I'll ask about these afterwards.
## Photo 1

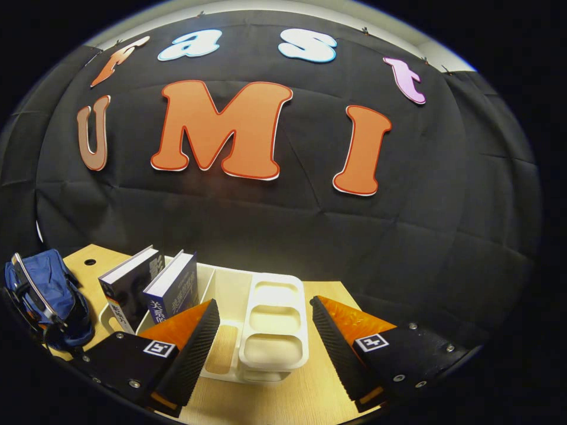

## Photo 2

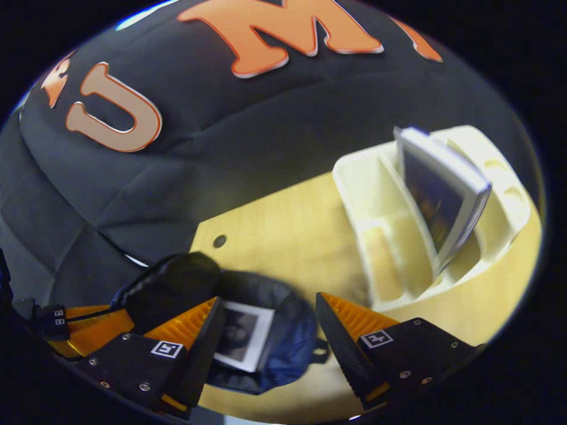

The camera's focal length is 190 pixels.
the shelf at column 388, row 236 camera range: 35.5 cm.
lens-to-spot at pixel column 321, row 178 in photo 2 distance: 58.0 cm.
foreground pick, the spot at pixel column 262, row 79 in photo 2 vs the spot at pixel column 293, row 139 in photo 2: The spot at pixel column 262, row 79 in photo 2.
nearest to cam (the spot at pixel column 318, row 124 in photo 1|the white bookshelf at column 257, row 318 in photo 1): The white bookshelf at column 257, row 318 in photo 1.
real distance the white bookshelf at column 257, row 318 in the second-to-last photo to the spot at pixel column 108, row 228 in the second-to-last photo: 67.1 cm.
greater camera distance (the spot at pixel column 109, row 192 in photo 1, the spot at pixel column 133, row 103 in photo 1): The spot at pixel column 109, row 192 in photo 1.
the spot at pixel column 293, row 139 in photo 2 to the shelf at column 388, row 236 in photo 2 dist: 33.8 cm.
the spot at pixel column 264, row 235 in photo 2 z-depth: 51.5 cm.
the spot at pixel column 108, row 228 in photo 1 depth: 48.4 cm.
